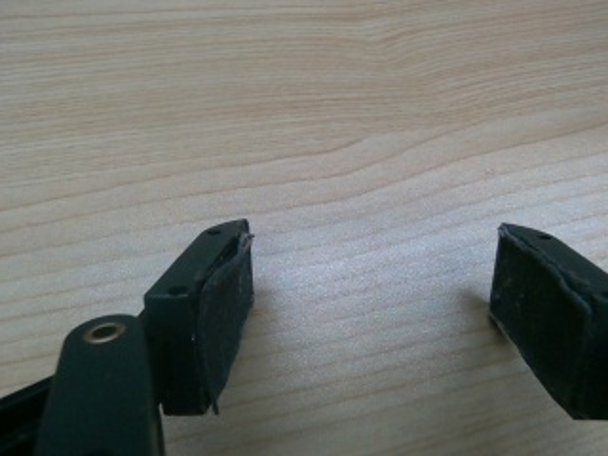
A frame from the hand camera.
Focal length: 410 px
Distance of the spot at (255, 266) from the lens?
Approx. 0.113m
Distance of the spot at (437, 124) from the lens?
Approx. 0.136m
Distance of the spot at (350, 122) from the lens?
Approx. 0.137m
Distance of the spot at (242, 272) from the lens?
Approx. 0.086m
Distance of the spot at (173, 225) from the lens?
Approx. 0.121m
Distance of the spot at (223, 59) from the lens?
Approx. 0.156m
